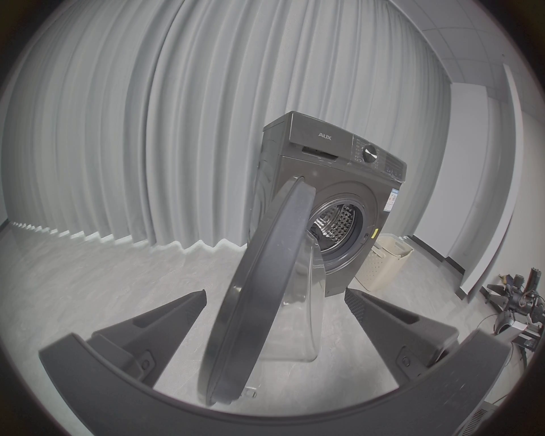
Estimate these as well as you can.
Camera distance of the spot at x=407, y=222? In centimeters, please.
Around 167.3 centimeters.

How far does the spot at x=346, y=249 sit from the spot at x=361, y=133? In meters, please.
I get 0.892 meters.

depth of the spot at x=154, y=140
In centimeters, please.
62.4 centimeters.

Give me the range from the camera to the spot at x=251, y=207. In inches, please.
Somewhere near 37.7 inches.

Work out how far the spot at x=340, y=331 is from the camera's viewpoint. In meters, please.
It's about 0.610 meters away.

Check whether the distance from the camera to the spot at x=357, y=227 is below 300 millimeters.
no

